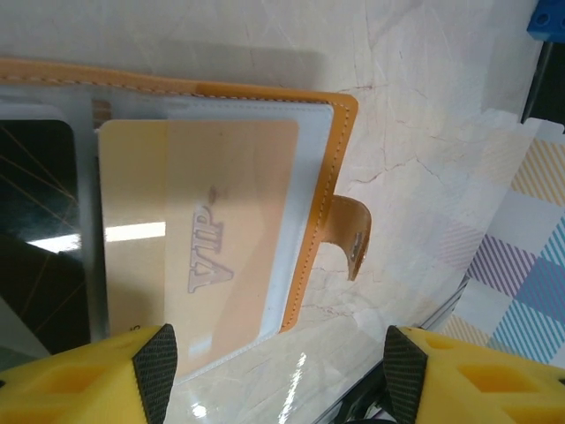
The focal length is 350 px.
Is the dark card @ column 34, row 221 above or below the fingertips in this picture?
above
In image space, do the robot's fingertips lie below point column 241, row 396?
no
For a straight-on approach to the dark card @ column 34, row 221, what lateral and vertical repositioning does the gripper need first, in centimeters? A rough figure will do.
left: 5 / up: 4
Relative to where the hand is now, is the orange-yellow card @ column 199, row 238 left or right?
left
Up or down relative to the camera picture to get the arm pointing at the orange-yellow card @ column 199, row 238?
up
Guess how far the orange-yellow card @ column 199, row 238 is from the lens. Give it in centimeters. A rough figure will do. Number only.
9
